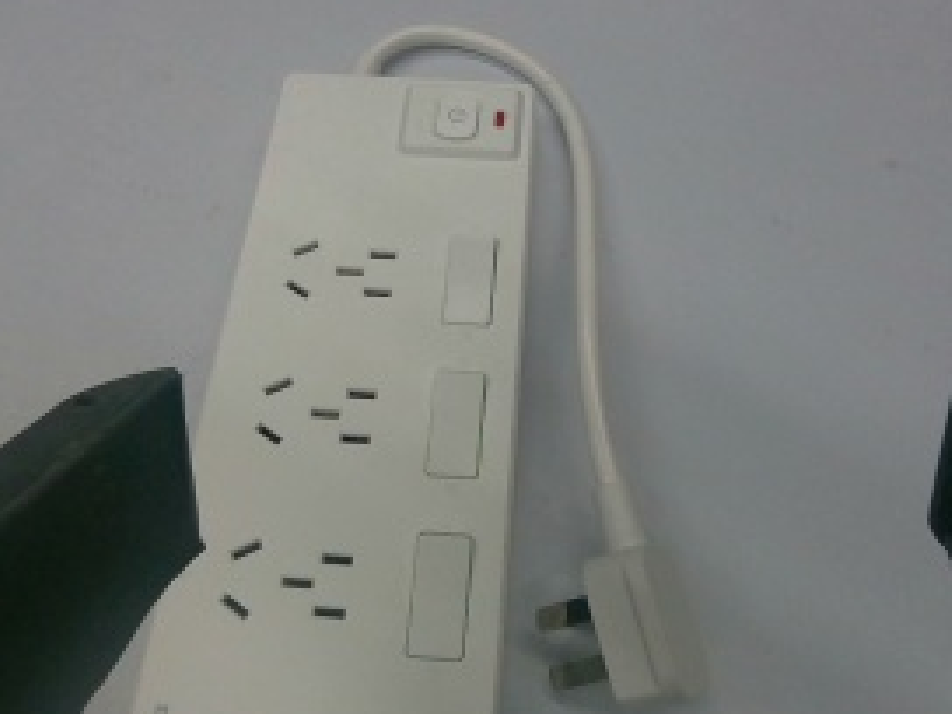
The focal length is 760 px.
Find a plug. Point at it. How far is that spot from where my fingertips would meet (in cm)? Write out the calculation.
Where the fingertips would meet: pixel (549, 389), depth ≈ 11.2 cm
Plug: pixel (635, 607), depth ≈ 17.7 cm
Forward = object depth − fingertip depth = 17.7 − 11.2 = 6.5 cm
Right of the fingertips ≈ 2.5 cm
Down from the fingertips ≈ 5.4 cm
Distance = √(forward² + right² + down²) = √(6.5² + 2.5² + 5.4²) = 8.8 cm
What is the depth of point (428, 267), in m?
0.224
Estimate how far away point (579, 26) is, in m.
0.294
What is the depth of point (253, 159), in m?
0.271
